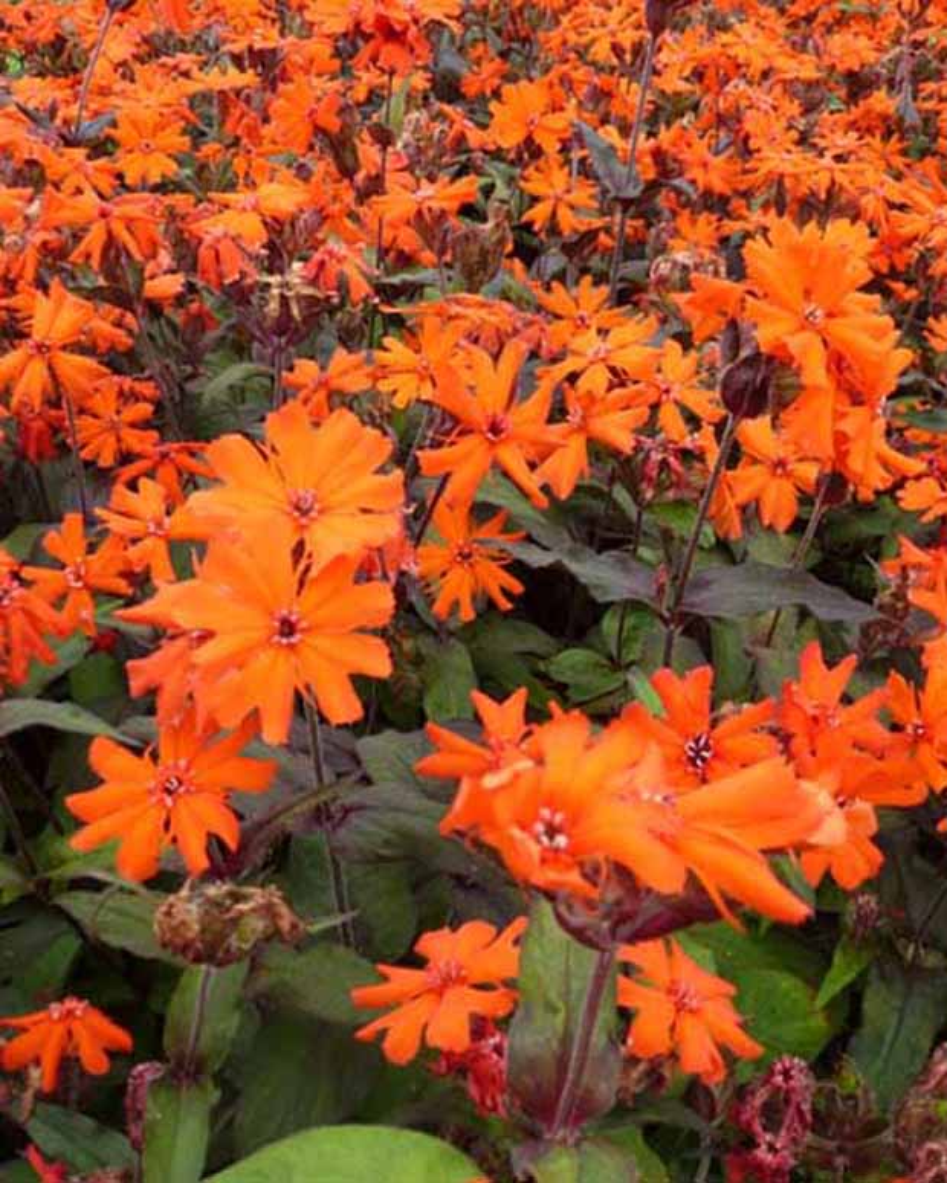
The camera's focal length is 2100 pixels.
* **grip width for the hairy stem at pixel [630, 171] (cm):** 0.4
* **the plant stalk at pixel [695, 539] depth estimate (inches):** 21.9
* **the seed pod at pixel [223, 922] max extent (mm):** 28
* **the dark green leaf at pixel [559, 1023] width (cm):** 2.0
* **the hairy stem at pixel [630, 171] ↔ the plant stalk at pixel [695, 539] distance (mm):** 288
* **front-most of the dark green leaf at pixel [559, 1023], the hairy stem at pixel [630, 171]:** dark green leaf
